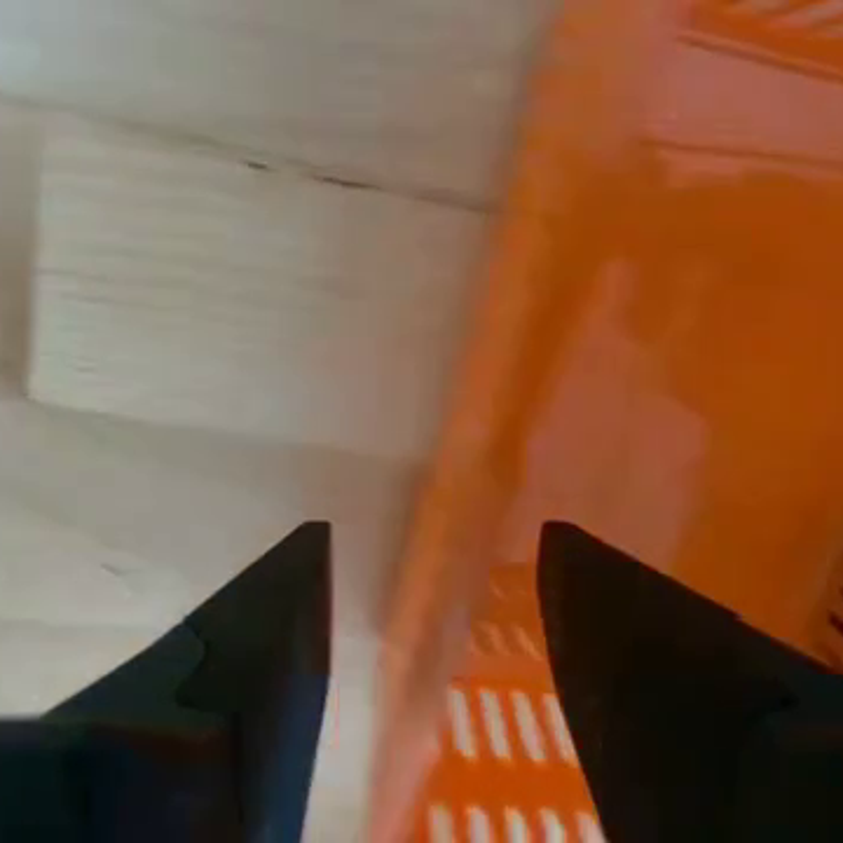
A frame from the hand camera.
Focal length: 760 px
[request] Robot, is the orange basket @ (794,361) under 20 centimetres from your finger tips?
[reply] Yes.
